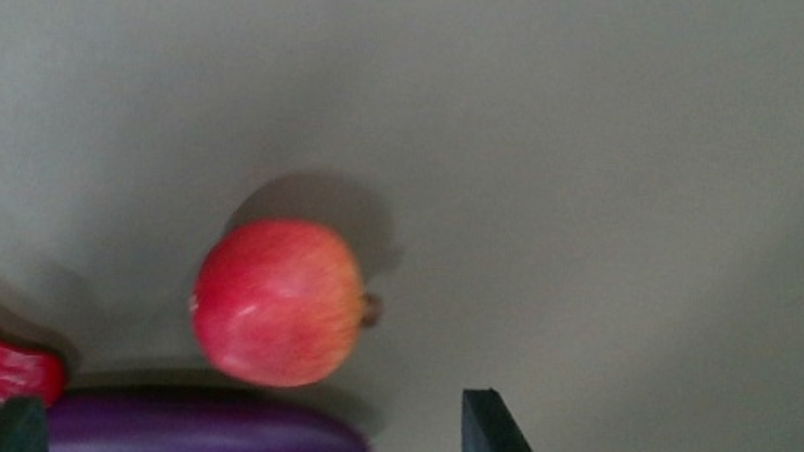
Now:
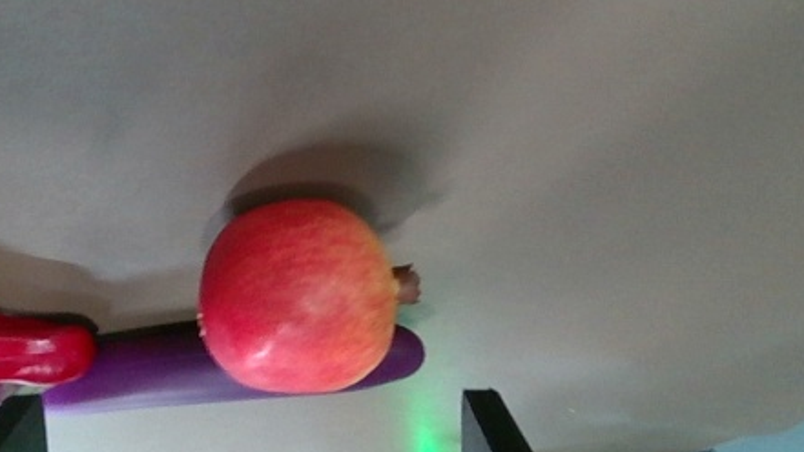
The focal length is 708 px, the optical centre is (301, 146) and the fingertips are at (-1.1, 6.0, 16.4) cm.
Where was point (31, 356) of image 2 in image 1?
[10, 366]
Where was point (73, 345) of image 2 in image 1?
[48, 371]
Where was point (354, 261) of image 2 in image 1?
[333, 259]
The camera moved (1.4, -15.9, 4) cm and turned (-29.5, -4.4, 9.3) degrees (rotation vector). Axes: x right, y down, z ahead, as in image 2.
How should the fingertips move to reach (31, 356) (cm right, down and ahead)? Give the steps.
In image 1: (10, 366)
Lens distortion: small
Corrected for the turn = (10, 366) rotated by (29.5, 4.4, -9.3) degrees = (89, 31)
Shift in y = 31 − 356 = -325 px
Pixels from centre = 31 − 146 = -115 px
Depth = (focal length × move down − pixels from centre × move ahead) / shift = (708 × (-15.9) − (-115) × 4) / (-325) = (-11257.2 − (-460)) / (-325) = -10797.2 / (-325) = 33.2 cm
Right of the camera = (x − centre x) × depth / focal length = (31 − 301) × 33.2 / 708 = -12.7 cm
Down from the camera = (y − centre y) × depth / focal length = (356 − 146) × 33.2 / 708 = 9.8 cm
From the fingertips = (right, down, depth) − fingertips = (-12.7, 9.8, 33.2) − (-1.1, 6.0, 16.4) = (-11.6, 3.8, 16.8) cm
If I closed now, would that point be between the fingertips? no
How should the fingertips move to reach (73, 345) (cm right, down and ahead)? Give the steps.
In image 1: (48, 371)
Lens distortion: small
Corrected for the turn = (48, 371) rotated by (29.5, 4.4, -9.3) degrees = (125, 29)
Shift in y = 29 − 345 = -316 px
Pixels from centre = 29 − 146 = -117 px
Depth = (focal length × move down − pixels from centre × move ahead) / shift = (708 × (-15.9) − (-117) × 4) / (-316) = (-11257.2 − (-468)) / (-316) = -10789.2 / (-316) = 34.1 cm
Right of the camera = (x − centre x) × depth / focal length = (73 − 301) × 34.1 / 708 = -11.0 cm
Down from the camera = (y − centre y) × depth / focal length = (345 − 146) × 34.1 / 708 = 9.6 cm
From the fingertips = (right, down, depth) − fingertips = (-11.0, 9.6, 34.1) − (-1.1, 6.0, 16.4) = (-9.9, 3.6, 17.7) cm
If I closed now, would that point be between the fingertips? no
